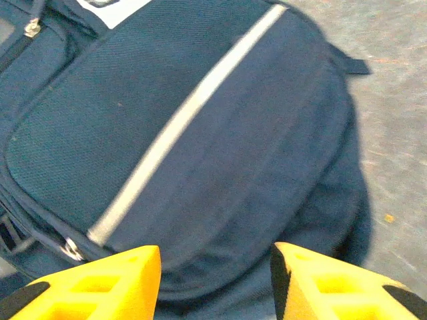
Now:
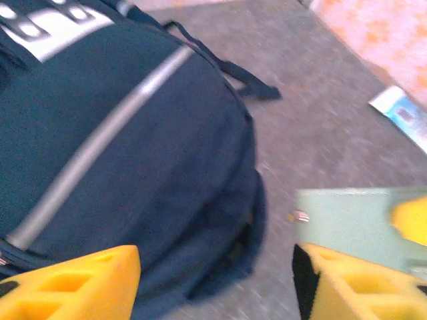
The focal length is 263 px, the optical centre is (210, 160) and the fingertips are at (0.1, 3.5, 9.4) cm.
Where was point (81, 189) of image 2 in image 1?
[159, 181]
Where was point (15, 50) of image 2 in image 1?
[85, 17]
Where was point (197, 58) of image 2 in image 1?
[291, 17]
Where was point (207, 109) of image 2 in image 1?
[305, 81]
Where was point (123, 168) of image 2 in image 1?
[207, 158]
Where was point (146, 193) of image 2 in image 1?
[238, 186]
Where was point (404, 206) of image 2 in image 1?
out of view
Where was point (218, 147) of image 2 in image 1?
[320, 129]
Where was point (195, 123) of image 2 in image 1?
[290, 100]
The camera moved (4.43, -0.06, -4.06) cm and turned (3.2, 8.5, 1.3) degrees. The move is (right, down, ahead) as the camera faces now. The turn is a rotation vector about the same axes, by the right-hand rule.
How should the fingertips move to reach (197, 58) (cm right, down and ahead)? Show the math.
In image 1: (291, 17)
Lens distortion: small
Corrected for the turn = (291, 17) rotated by (-3.2, -8.5, -1.3) degrees = (245, 38)
Parallax in x = 245 - 197 = 48 px
Pixels from centre = 245 - 210 = 35 px
Depth = (focal length × move right - pixels from centre × move ahead) / parallax = (263 × 4.43 - 35 × (-4.06)) / 48 = (1165.09 - (-142.1)) / 48 = 1307.19 / 48 = 27.2 cm
Right of the camera = (x - centre x) × depth / focal length = (197 - 210) × 27.2 / 263 = -1.3 cm
Down from the camera = (y - centre y) × depth / focal length = (58 - 160) × 27.2 / 263 = -10.5 cm
From the fingertips = (right, down, depth) - fingertips = (-1.3, -10.5, 27.2) - (0.1, 3.5, 9.4) = (-1.4, -14.0, 17.8) cm
Is that point where the fingertips would close? no
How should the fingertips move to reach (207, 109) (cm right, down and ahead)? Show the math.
In image 1: (305, 81)
Lens distortion: small
Corrected for the turn = (305, 81) rotated by (-3.2, -8.5, -1.3) degrees = (260, 98)
Parallax in x = 260 - 207 = 53 px
Pixels from centre = 260 - 210 = 50 px
Depth = (focal length × move right - pixels from centre × move ahead) / parallax = (263 × 4.43 - 50 × (-4.06)) / 53 = (1165.09 - (-203)) / 53 = 1368.09 / 53 = 25.8 cm
Right of the camera = (x - centre x) × depth / focal length = (207 - 210) × 25.8 / 263 = -0.3 cm
Down from the camera = (y - centre y) × depth / focal length = (109 - 160) × 25.8 / 263 = -5.0 cm
From the fingertips = (right, down, depth) - fingertips = (-0.3, -5.0, 25.8) - (0.1, 3.5, 9.4) = (-0.4, -8.5, 16.4) cm
Is that point where the fingertips would close? no
